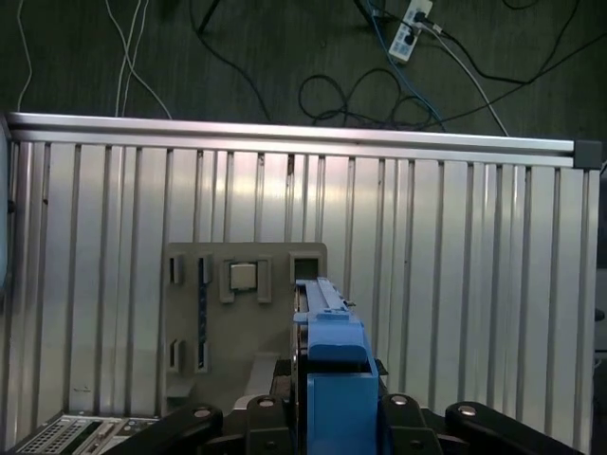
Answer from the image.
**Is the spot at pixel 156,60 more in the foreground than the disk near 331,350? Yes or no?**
no

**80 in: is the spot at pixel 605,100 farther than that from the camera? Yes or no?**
no

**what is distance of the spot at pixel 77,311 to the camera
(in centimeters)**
48.8

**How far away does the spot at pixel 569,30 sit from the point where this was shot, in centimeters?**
138.7

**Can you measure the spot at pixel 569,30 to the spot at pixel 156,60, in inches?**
60.1

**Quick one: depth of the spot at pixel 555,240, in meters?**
0.505

